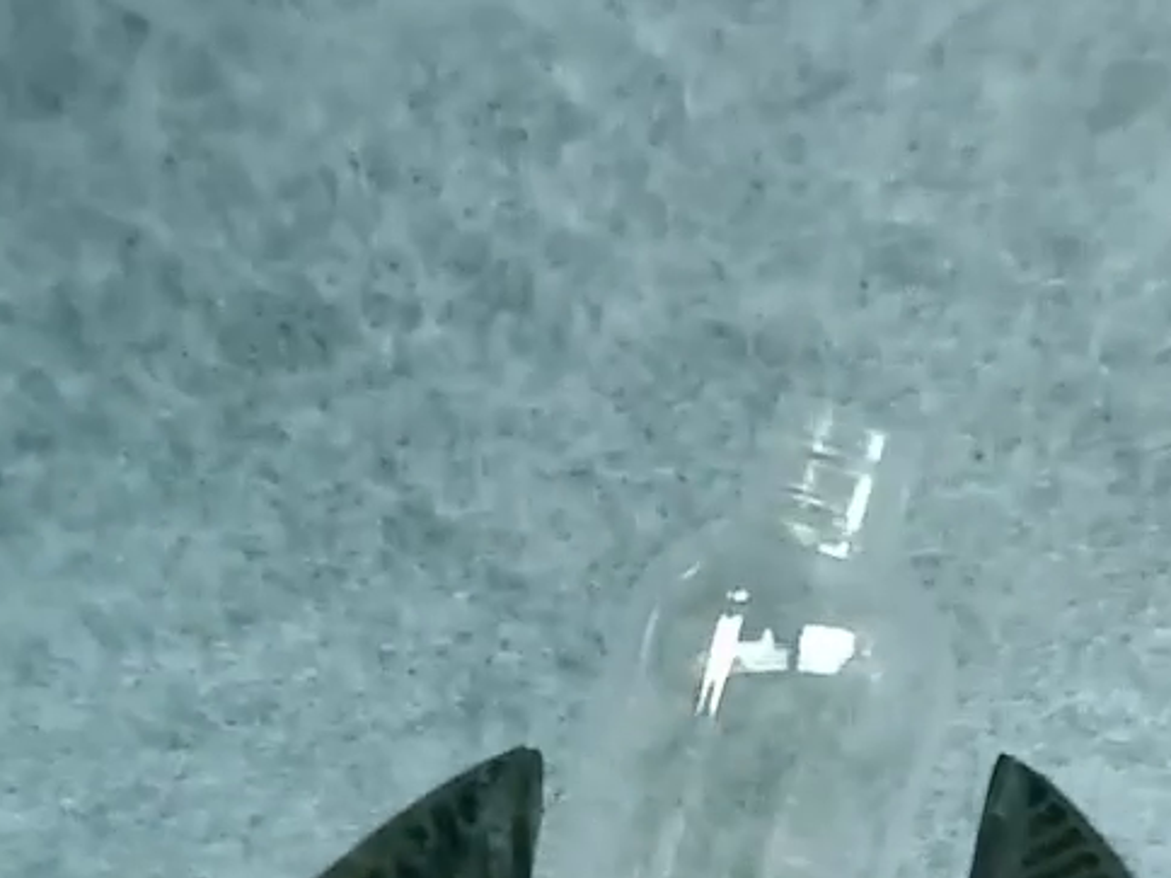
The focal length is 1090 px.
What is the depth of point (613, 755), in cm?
15.5
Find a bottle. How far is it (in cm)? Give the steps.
Position in the image: (734, 821)
Opposite edges: (576, 749), (895, 856)
Size in pixels = sqrt((895 - 576)**2 + (856 - 749)**2) = 336 px
Physical size ~ 5.0 cm
Distance from the camera = focal length * physical size / size in pixels = 1090 * 5.0 / 336 = 16.2 cm
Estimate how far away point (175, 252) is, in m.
0.135
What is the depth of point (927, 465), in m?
0.146
